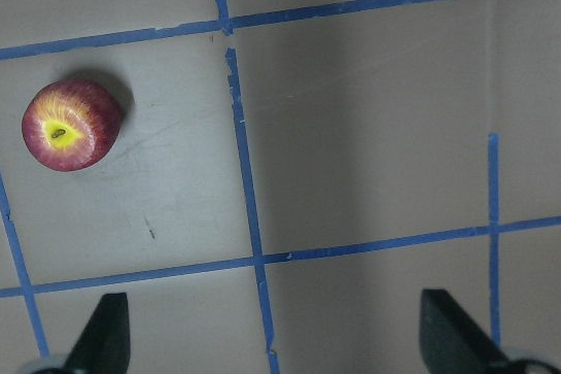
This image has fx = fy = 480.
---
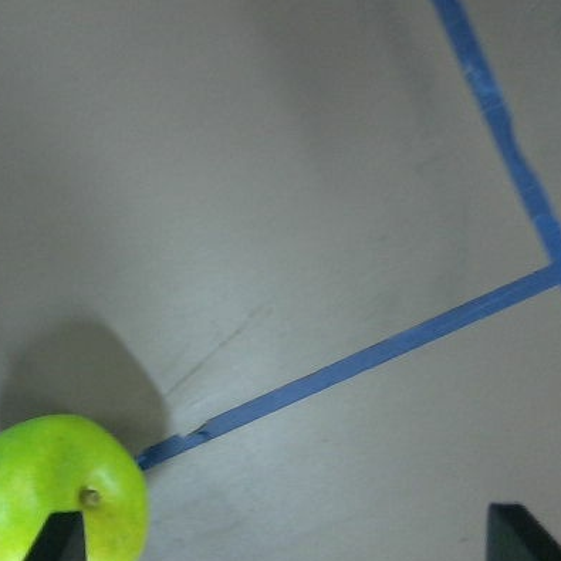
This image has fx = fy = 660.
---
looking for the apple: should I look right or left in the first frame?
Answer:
left
